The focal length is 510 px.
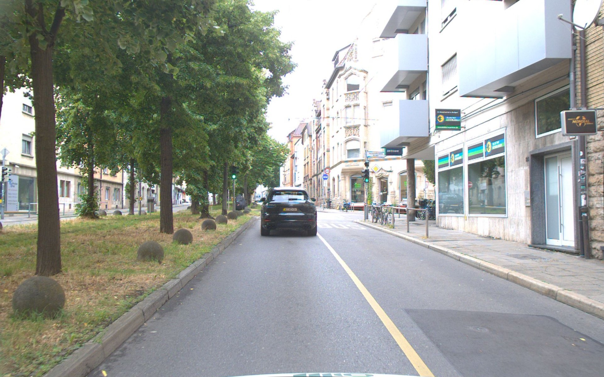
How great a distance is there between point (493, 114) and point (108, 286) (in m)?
13.4

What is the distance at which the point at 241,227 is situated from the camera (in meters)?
19.5

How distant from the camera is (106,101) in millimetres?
15523

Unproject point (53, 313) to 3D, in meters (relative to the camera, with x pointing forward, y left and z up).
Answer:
(5.10, 2.54, -1.22)

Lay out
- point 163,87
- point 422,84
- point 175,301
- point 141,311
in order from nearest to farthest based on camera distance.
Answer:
1. point 141,311
2. point 175,301
3. point 163,87
4. point 422,84

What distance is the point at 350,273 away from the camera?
9.42 m

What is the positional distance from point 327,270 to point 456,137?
38.7 feet

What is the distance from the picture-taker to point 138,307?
237 inches

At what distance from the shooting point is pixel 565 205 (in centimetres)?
1279

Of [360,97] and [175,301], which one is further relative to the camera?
[360,97]

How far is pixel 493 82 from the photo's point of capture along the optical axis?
44.6 ft

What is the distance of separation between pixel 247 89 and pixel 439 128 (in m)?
7.47

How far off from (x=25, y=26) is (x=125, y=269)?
394cm

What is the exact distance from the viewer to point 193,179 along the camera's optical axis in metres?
20.3

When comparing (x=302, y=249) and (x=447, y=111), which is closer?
(x=302, y=249)

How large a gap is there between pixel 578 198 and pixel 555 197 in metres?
1.70

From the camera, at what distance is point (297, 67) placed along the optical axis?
567 inches

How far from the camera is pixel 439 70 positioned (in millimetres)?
22051

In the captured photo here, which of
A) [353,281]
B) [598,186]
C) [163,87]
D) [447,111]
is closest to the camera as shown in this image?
[353,281]

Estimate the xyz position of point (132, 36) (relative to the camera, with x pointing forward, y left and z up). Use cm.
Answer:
(701, 240, 196)

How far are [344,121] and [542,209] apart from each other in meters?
40.3

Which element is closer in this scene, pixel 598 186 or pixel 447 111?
pixel 598 186

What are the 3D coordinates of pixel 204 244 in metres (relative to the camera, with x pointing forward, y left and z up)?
(12.64, 2.56, -1.41)
